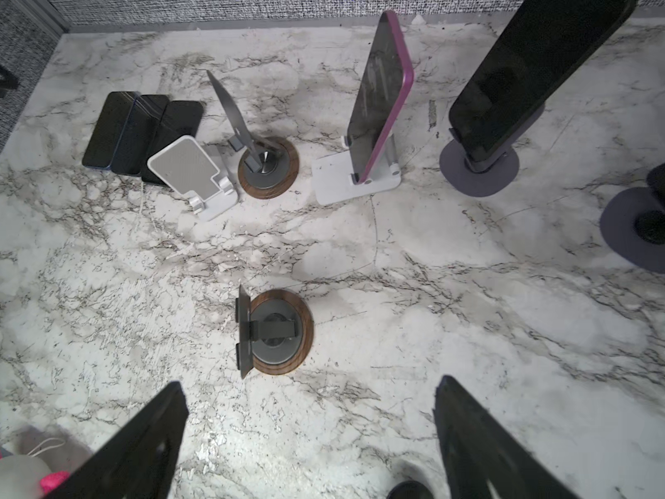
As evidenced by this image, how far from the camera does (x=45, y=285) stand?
1.321 feet

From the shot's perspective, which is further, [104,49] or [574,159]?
[104,49]

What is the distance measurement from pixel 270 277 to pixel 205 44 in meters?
0.438

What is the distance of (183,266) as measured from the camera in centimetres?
38.2

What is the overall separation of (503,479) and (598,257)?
0.351 m

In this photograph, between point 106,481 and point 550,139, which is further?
point 550,139

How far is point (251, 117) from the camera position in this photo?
429 mm

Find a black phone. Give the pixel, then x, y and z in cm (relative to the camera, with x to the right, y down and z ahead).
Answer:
(526, 73), at (15.9, -13.8, 24.8)

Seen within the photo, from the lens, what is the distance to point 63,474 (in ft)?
0.992

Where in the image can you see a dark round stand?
(479, 173)

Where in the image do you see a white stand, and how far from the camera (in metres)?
(344, 185), 0.373 metres

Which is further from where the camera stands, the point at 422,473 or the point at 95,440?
the point at 95,440

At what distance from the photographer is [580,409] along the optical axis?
0.980 ft

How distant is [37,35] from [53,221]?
1.620 feet

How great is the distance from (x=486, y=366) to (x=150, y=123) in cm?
58.3

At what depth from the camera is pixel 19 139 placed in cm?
49.3

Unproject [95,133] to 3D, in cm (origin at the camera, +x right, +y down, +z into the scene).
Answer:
(-43.5, -20.0, 45.6)

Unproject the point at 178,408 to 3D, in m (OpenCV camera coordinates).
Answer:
(-0.050, 0.048, 0.086)

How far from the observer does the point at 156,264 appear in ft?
1.270

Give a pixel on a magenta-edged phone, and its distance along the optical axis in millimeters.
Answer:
(380,95), 243 millimeters

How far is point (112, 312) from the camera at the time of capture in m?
0.378
